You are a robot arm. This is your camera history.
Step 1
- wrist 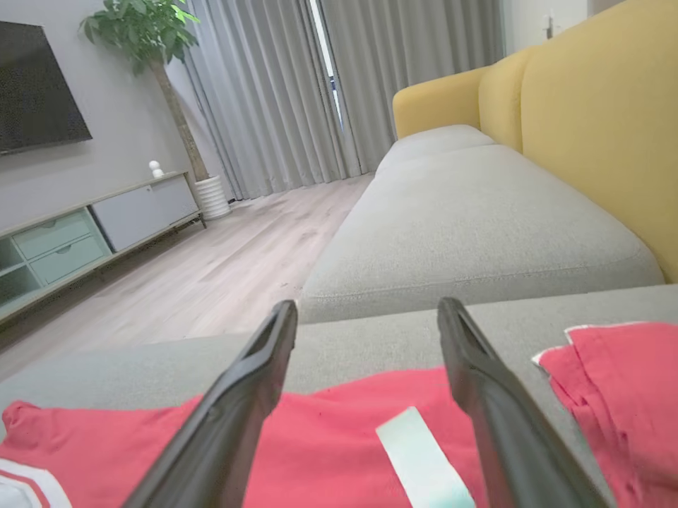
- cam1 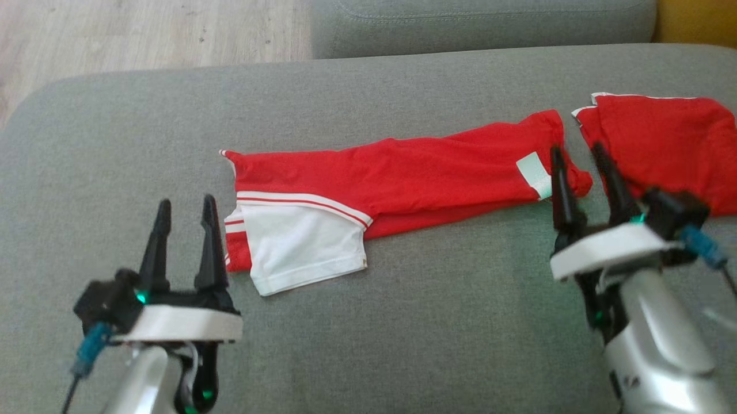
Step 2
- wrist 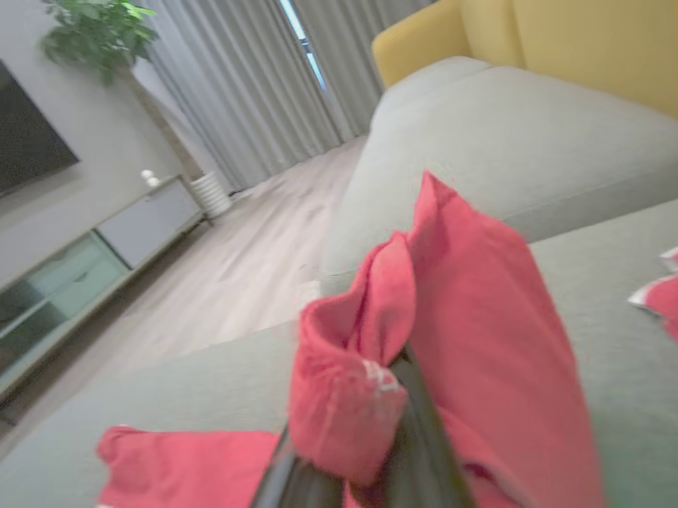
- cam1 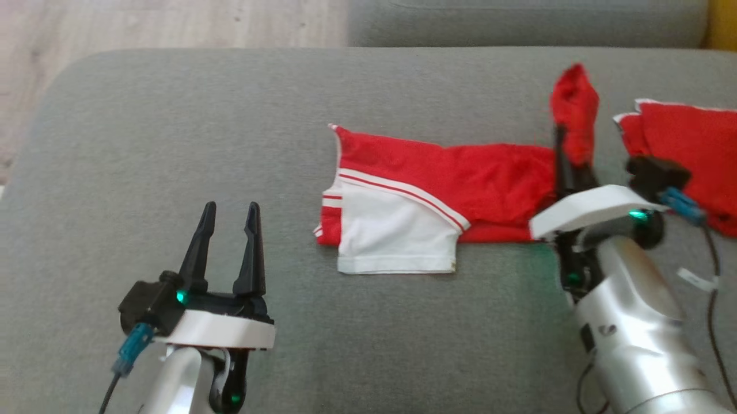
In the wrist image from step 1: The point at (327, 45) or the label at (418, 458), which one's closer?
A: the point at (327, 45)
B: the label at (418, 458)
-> B
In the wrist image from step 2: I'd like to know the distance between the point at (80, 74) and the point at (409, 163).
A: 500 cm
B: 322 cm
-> B
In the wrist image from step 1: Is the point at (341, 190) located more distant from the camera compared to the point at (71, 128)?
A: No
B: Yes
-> B
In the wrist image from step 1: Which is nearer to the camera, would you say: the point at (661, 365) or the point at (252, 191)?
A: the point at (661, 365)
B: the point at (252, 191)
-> A
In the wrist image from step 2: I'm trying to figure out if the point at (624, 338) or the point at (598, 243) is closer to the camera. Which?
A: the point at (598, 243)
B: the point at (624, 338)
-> B
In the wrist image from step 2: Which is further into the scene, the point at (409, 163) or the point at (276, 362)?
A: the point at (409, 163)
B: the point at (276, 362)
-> A
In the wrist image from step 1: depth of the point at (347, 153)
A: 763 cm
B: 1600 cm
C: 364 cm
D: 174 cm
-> C
